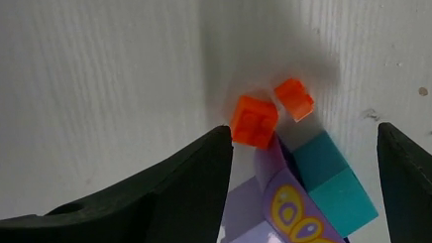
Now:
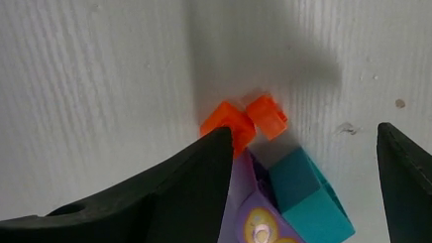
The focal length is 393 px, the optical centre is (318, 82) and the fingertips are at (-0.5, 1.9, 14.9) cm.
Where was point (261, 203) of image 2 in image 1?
[288, 181]
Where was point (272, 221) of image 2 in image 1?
[299, 199]
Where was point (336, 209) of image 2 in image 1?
[359, 193]
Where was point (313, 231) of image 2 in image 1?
[337, 212]
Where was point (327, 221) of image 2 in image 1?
[350, 203]
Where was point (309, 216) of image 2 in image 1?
[333, 198]
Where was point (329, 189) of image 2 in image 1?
[351, 174]
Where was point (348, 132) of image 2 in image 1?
[371, 118]
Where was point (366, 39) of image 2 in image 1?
[391, 25]
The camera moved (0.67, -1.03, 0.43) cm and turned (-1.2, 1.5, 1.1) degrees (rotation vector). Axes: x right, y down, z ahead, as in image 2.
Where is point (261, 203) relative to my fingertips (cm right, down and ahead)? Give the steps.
In image 1: (288, 181)
Lens distortion: small
With the camera's turn undone = (288, 181) rotated by (1.2, -1.5, -1.1) degrees = (280, 173)
Parallax in y = 173 − 203 = -30 px
Pixels from centre = 173 − 82 = 91 px
Depth = (focal length × move down − pixels from centre × move ahead) / parallax = (393 × (-1.03) − 91 × 0.43) / (-30) = (-404.79 − 39.13) / (-30) = -443.92 / (-30) = 14.8 cm
Right of the camera = (x − centre x) × depth / focal length = (261 − 318) × 14.8 / 393 = -2.1 cm
Down from the camera = (y − centre y) × depth / focal length = (203 − 82) × 14.8 / 393 = 4.6 cm
From the fingertips = (right, down, depth) − fingertips = (-2.1, 4.6, 14.8) − (-0.5, 1.9, 14.9) = (-1.6, 2.7, -0.1) cm
Between the fingers? maybe
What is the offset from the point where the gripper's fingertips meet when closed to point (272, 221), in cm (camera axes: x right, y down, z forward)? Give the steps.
In image 1: (299, 199)
Lens distortion: small
With the camera's turn undone = (299, 199) rotated by (1.2, -1.5, -1.1) degrees = (291, 191)
Parallax in y = 191 − 221 = -30 px
Pixels from centre = 191 − 82 = 109 px
Depth = (focal length × move down − pixels from centre × move ahead) / parallax = (393 × (-1.03) − 109 × 0.43) / (-30) = (-404.79 − 46.87) / (-30) = -451.66 / (-30) = 15.1 cm
Right of the camera = (x − centre x) × depth / focal length = (272 − 318) × 15.1 / 393 = -1.8 cm
Down from the camera = (y − centre y) × depth / focal length = (221 − 82) × 15.1 / 393 = 5.3 cm
From the fingertips = (right, down, depth) − fingertips = (-1.8, 5.3, 15.1) − (-0.5, 1.9, 14.9) = (-1.3, 3.4, 0.2) cm
Between the fingers? no
